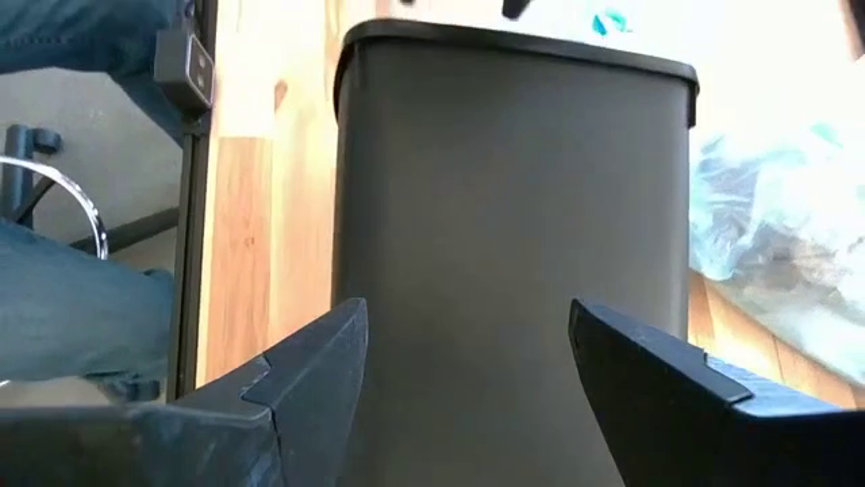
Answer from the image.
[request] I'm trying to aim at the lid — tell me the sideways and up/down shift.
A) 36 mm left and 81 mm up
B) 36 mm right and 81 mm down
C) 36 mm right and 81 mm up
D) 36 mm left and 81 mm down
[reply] A
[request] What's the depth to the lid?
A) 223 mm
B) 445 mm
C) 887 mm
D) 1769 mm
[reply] A
